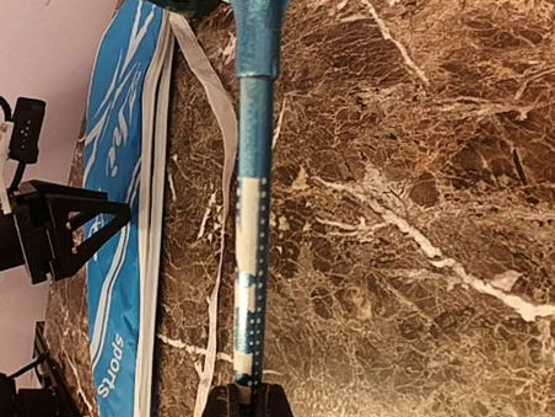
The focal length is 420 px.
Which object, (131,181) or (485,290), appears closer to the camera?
(485,290)

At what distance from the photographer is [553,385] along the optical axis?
0.453 ft

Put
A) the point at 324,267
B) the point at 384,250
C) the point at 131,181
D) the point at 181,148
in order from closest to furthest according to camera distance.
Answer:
1. the point at 384,250
2. the point at 324,267
3. the point at 181,148
4. the point at 131,181

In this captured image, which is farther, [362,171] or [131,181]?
[131,181]

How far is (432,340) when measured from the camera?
183mm

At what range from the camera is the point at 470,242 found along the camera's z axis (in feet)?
0.581

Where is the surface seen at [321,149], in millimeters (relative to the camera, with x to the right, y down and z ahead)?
(26, -35, 251)

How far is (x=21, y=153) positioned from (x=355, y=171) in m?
0.255

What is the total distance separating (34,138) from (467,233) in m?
0.312

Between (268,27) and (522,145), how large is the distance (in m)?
0.142

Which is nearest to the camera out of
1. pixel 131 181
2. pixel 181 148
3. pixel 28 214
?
pixel 28 214

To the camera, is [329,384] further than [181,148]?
No

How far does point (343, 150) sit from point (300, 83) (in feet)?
0.210

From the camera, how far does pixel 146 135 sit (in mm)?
393

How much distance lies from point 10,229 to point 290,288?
0.224 meters

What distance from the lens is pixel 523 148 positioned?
0.164 m

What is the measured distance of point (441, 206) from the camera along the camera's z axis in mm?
190

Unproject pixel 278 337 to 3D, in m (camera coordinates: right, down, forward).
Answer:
(0.001, 0.080, 0.252)

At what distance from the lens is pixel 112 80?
496 mm

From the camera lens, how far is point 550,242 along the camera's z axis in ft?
0.493

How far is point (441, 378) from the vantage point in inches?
6.90

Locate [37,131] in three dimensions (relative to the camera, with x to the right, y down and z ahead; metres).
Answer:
(-0.193, -0.061, 0.296)

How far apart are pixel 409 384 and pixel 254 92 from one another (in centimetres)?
16.8
